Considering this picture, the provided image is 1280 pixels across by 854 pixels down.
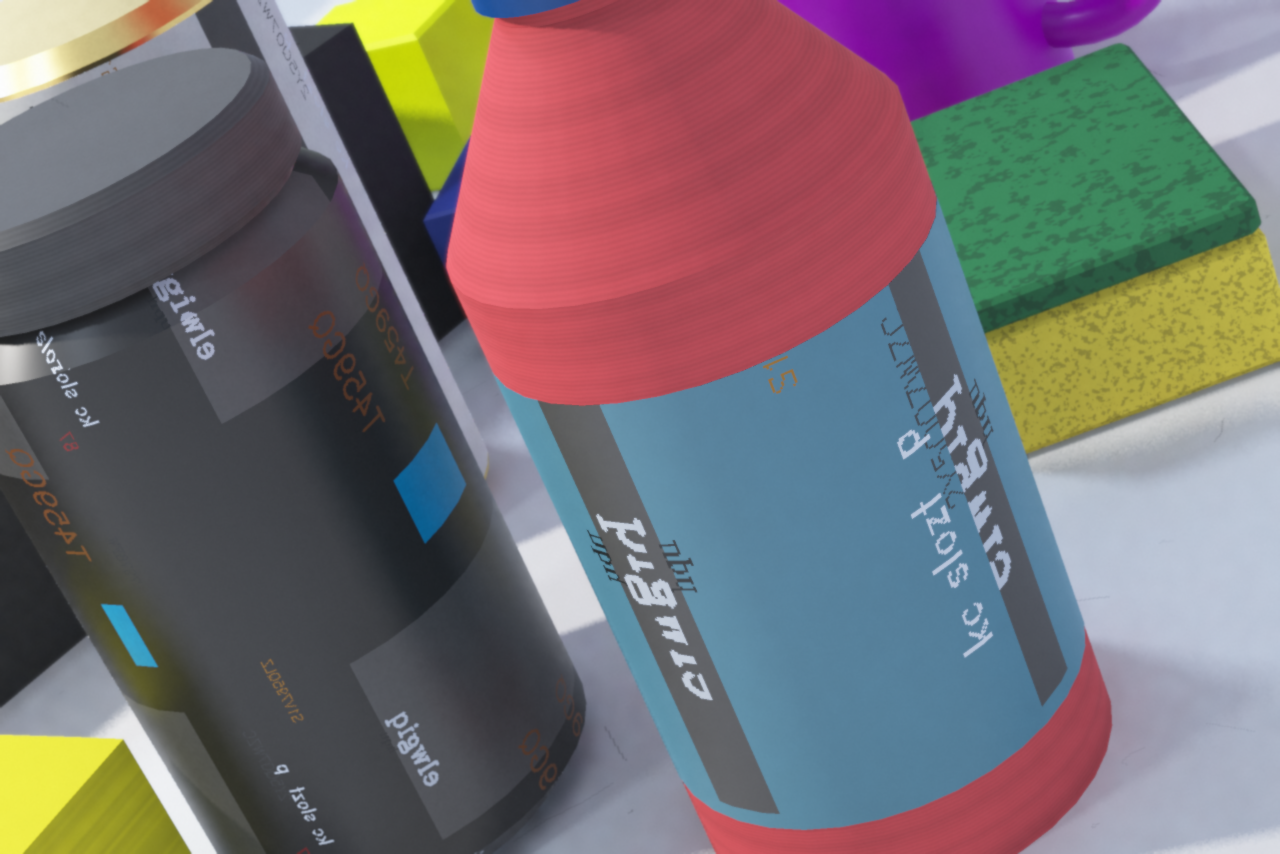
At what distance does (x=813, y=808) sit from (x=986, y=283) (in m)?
0.118

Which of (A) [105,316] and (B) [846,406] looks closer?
(B) [846,406]

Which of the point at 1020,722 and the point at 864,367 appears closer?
the point at 864,367

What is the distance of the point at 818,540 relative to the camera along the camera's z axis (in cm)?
30.1

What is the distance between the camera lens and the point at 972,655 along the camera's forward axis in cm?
31.5

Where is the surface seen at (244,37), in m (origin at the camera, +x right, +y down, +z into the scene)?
(-0.071, -0.069, 0.421)

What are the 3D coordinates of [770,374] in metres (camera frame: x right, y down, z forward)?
(0.016, -0.006, 0.290)

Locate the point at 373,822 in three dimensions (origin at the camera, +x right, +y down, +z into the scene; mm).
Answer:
(-40, 60, 358)

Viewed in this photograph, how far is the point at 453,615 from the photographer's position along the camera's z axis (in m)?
0.355

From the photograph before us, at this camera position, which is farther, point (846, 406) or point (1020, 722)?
point (1020, 722)

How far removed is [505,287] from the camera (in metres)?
0.295

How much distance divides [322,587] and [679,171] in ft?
0.306

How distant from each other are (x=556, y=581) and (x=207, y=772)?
3.81 inches

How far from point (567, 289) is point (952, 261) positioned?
5.4cm

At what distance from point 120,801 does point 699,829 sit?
0.292ft

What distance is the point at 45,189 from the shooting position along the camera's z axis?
0.325 meters

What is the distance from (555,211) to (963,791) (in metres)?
0.099

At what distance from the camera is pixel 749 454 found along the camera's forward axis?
0.295 metres

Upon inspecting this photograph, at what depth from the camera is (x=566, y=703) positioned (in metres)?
0.380

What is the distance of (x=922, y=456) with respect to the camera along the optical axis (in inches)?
11.93

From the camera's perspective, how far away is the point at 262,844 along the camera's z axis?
36.4 centimetres
